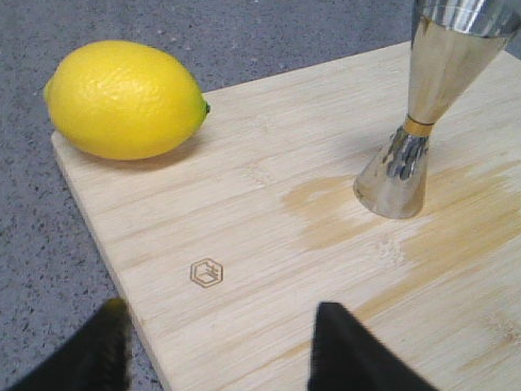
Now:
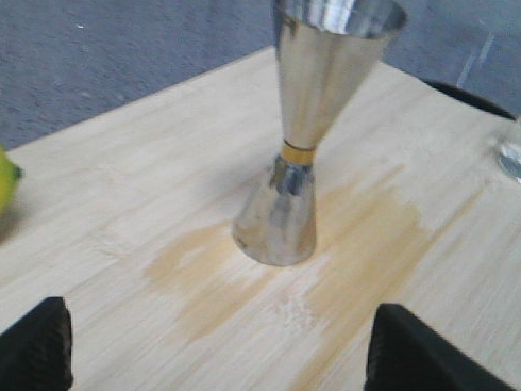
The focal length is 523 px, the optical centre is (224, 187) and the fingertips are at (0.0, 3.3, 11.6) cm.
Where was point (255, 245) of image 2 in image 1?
[370, 197]
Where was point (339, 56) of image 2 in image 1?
[460, 51]
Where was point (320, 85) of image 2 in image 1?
[441, 73]
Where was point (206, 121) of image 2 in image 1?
[350, 95]
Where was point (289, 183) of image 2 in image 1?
[405, 150]
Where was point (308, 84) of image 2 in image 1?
[432, 71]
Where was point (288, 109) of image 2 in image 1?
[413, 90]
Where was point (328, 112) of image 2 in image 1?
[446, 95]
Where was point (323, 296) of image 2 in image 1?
[417, 246]
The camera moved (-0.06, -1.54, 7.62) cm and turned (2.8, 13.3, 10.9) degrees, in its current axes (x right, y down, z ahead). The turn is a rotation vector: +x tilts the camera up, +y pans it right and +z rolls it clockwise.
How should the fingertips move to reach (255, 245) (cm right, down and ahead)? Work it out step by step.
Match in image 1: (370, 197)
Lens distortion: small
With the camera's turn undone = (370, 197) rotated by (-2.8, -13.3, -10.9) degrees = (247, 206)
Parallax in y = 206 − 245 = -39 px
Pixels from centre = 206 − 187 = 19 px
Depth = (focal length × move down − pixels from centre × move ahead) ÷ parallax = (523 × (-1.54) − 19 × 7.62) ÷ (-39) = (-805.42 − 144.78) ÷ (-39) = -950.2 ÷ (-39) = 24.4 cm
Right of the camera = (x − centre x) × depth ÷ focal length = (255 − 224) × 24.4 ÷ 523 = 1.4 cm
Down from the camera = (y − centre y) × depth ÷ focal length = (245 − 187) × 24.4 ÷ 523 = 2.7 cm
From the fingertips = (right, down, depth) − fingertips = (1.4, 2.7, 24.4) − (0.0, 3.3, 11.6) = (1.4, -0.6, 12.8) cm
Would the fingertips close on that exact spot? no
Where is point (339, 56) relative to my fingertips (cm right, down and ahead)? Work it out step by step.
Match in image 1: (460, 51)
Lens distortion: small, but the point shifts too little to triangulate reliably
Estimated depth ≈ 16.9 cm
Right of the camera = (x − centre x) × depth ÷ focal length = (339 − 224) × 16.9 ÷ 523 = 3.7 cm
Down from the camera = (y − centre y) × depth ÷ focal length = (56 − 187) × 16.9 ÷ 523 = -4.2 cm
From the fingertips = (right, down, depth) − fingertips = (3.7, -4.2, 16.9) − (0.0, 3.3, 11.6) = (3.7, -7.5, 5.3) cm
Would the fingertips close on that exact spot? no
